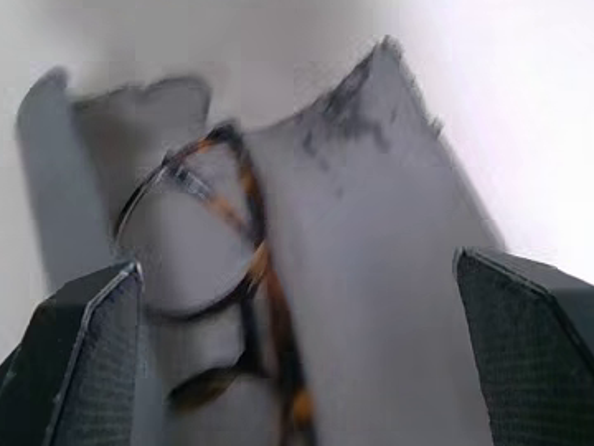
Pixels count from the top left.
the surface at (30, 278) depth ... 6.7 in
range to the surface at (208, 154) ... 8.4 in
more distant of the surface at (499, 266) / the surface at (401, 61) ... the surface at (401, 61)
